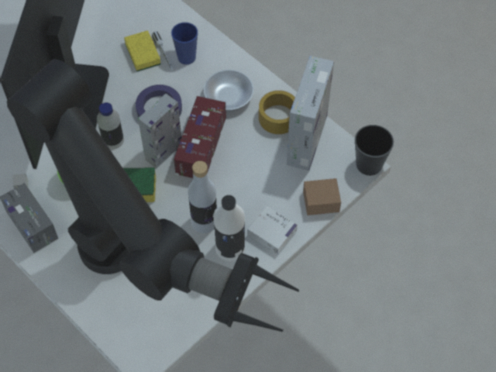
**Question:** Estimate the distance that separates the box at (200, 135) and the bowl at (229, 88). Give it in cm. Roughly is fine. Don't use digits.
**Answer:** Twenty centimetres

**Question:** I'm wondering whether the box at (200, 135) is less wide than 4 centimetres. Answer yes or no.
**Answer:** No

**Question:** What depth does the camera see the cup at (185, 42) at? Give it in cm. Roughly is fine. Don't use digits.
**Answer:** Two hundred twenty-three centimetres

**Question:** Estimate the cup at (185, 42)'s real width, not how big it looks in the image. Give it in cm. Roughly is fine. Don't use digits.
**Answer:** Five centimetres

**Question:** How wide does the hand have to open to take the bowl at (229, 88)? Give it in cm. Roughly is fine. Don't use digits.
**Answer:** Eleven centimetres

